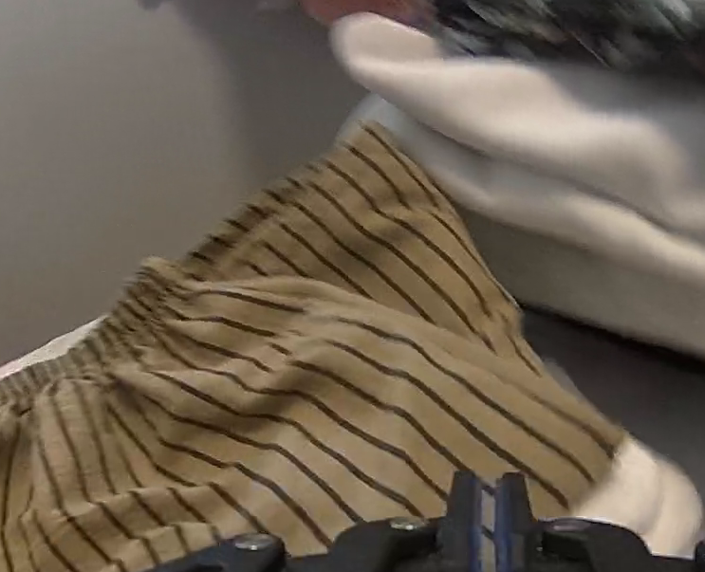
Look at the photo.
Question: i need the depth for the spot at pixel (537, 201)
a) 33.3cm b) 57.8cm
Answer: a

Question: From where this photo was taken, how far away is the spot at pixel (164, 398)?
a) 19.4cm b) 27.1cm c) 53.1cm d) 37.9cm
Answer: b

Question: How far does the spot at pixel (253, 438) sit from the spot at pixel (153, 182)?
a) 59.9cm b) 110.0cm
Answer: b

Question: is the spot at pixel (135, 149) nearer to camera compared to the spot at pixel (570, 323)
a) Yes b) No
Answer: b

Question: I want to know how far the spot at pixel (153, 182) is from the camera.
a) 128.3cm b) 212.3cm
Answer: a

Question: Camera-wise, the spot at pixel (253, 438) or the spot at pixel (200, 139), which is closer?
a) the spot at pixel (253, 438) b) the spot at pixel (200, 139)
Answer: a

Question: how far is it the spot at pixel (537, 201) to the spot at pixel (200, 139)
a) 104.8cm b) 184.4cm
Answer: a

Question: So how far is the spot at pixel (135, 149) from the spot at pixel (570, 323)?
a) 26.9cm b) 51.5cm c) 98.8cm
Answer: c

